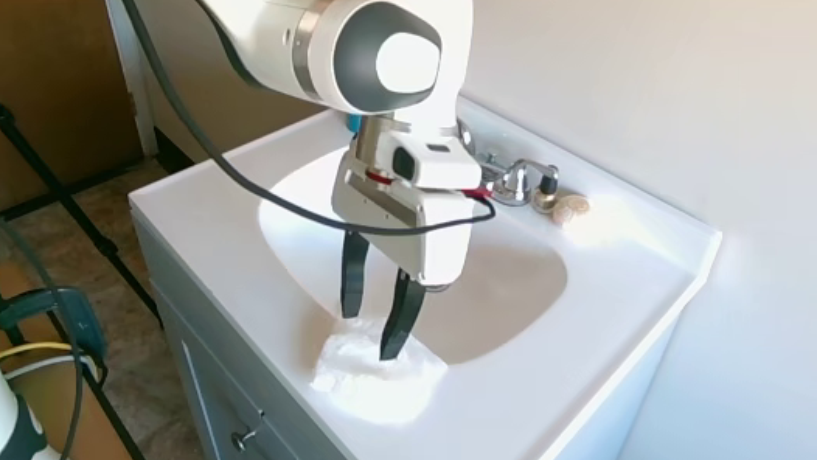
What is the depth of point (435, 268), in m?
0.491
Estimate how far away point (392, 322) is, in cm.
54.3
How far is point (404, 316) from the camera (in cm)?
54.4
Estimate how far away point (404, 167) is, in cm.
50.2
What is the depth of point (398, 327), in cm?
54.6
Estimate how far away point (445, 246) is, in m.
0.492
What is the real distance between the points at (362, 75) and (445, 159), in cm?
11.5
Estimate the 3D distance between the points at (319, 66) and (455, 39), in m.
0.134
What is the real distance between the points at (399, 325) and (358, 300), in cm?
9.6
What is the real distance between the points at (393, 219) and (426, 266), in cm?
6.6
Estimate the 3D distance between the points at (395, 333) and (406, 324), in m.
0.013
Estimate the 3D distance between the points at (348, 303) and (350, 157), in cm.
15.1
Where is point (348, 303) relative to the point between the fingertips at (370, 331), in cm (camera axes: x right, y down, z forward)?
-2.4, -2.0, 2.8
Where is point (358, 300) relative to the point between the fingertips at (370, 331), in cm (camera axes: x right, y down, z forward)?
-1.5, -2.2, 3.3
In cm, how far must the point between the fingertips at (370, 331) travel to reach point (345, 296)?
4.8
